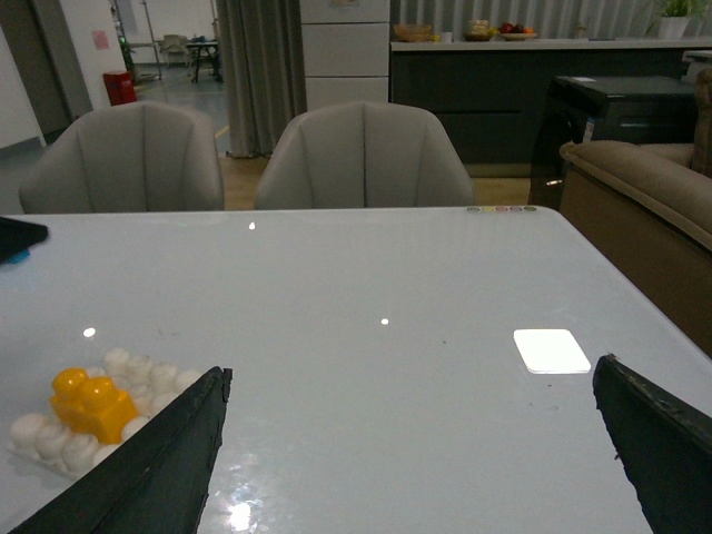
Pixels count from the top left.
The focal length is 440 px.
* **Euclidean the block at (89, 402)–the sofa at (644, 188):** 49.7 inches
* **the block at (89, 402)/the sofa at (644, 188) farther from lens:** the sofa
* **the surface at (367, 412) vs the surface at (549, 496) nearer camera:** the surface at (549, 496)
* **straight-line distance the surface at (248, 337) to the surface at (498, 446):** 12.1 inches
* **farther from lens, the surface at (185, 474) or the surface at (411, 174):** the surface at (411, 174)
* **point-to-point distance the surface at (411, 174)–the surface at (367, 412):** 25.2 inches
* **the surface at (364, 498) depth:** 14.1 inches
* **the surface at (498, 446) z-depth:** 15.7 inches
